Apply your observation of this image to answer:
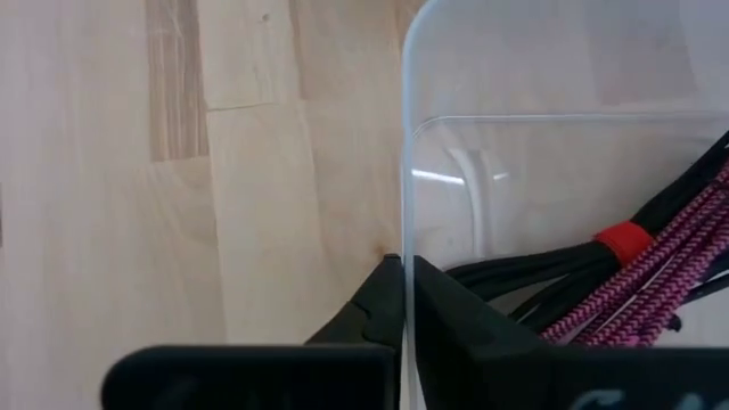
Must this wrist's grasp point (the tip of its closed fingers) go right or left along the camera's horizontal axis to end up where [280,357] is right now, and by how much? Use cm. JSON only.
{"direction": "left", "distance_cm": 1.9}

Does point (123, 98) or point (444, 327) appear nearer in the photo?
point (444, 327)

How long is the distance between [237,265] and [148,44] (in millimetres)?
115

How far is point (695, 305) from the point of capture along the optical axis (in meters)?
0.16

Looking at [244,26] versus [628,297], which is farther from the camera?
[244,26]

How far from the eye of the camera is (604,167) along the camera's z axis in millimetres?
167

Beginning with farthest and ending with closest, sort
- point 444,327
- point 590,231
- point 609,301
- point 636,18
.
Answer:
point 636,18 → point 590,231 → point 609,301 → point 444,327

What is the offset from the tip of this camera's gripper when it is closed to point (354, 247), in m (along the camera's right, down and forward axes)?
(-0.016, 0.000, 0.061)

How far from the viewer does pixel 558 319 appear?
147mm

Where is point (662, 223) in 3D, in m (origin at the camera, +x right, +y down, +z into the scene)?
(0.122, 0.007, 0.150)

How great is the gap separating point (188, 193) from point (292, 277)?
0.06 meters

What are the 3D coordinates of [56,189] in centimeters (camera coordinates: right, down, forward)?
(-14.3, -0.8, 16.9)

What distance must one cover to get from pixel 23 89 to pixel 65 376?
13.4cm

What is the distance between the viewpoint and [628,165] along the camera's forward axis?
0.17m

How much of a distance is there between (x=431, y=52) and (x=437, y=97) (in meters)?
0.02

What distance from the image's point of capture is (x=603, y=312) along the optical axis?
0.466 ft

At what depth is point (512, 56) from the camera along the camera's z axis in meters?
0.18

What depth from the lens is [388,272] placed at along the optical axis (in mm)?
90

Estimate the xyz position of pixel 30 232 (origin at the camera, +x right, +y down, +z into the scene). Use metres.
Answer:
(-0.153, 0.011, 0.167)

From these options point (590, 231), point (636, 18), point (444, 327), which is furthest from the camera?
point (636, 18)

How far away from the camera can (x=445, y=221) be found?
16.3 centimetres

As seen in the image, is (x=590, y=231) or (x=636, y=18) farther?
(x=636, y=18)

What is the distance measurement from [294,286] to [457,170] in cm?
9.1

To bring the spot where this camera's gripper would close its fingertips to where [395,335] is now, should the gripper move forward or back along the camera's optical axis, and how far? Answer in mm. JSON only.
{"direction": "back", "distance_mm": 47}

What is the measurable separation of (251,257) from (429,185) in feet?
0.29

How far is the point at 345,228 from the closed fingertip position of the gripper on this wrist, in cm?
6.6

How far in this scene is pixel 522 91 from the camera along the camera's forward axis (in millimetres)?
173
